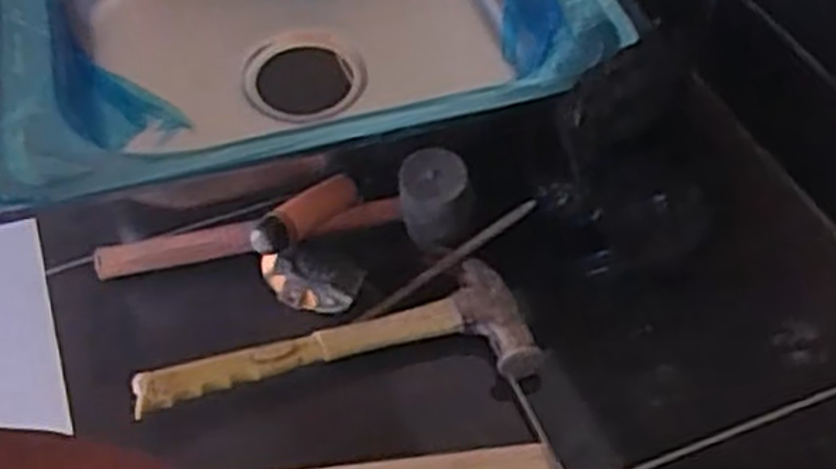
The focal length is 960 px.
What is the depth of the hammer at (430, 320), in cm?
66.8
